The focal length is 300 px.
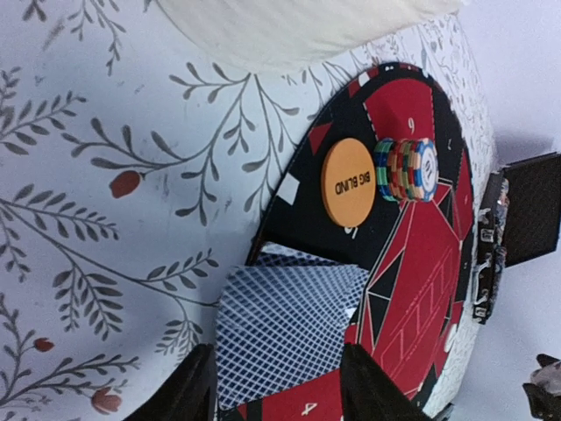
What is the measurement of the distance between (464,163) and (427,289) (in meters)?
0.19

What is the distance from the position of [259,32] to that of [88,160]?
0.225 ft

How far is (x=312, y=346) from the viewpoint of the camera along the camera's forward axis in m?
0.15

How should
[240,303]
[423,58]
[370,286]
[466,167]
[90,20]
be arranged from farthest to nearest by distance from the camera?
1. [466,167]
2. [423,58]
3. [370,286]
4. [240,303]
5. [90,20]

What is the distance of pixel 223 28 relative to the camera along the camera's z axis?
0.09 metres

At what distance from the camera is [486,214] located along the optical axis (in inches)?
17.40

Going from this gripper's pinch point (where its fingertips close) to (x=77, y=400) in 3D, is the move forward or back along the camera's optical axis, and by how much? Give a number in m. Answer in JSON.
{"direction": "back", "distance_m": 0.020}

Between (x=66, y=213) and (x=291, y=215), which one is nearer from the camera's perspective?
(x=66, y=213)

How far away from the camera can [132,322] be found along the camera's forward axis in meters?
0.09

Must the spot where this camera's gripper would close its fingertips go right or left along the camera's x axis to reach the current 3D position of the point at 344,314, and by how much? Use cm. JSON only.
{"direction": "right", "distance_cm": 3.8}

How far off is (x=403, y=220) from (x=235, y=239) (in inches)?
5.91

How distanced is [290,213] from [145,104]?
7.6cm

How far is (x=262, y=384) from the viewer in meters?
0.13

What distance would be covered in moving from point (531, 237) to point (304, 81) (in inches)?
32.43

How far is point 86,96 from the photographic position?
0.248 ft

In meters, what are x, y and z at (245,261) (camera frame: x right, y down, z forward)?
(-0.013, 0.022, 0.121)

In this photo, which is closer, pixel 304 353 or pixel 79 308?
pixel 79 308

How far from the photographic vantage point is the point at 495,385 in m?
0.61

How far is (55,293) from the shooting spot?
0.07 metres

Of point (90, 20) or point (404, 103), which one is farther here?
point (404, 103)

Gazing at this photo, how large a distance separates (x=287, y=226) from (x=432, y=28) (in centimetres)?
32.2

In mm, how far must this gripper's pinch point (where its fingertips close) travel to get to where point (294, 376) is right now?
61

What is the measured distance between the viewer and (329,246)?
0.504 feet

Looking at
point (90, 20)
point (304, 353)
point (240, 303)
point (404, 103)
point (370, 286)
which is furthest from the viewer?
point (404, 103)

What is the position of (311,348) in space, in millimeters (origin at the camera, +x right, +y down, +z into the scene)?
(18, 75, 147)

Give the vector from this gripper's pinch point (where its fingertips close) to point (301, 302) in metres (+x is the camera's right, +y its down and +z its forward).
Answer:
(0.011, -0.006, 0.044)

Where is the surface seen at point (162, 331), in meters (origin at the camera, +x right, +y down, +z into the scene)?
(-0.042, 0.045, 0.097)
